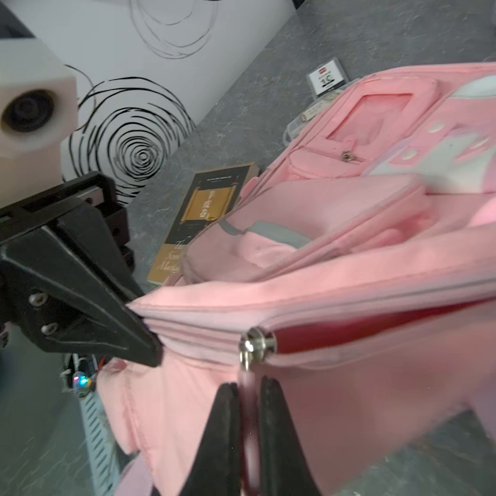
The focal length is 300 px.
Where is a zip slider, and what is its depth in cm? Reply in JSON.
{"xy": [256, 340], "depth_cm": 8.5}
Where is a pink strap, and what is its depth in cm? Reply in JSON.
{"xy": [136, 479], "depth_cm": 33.4}
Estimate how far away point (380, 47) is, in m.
0.494
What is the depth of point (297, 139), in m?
0.449
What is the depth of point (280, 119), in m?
0.541
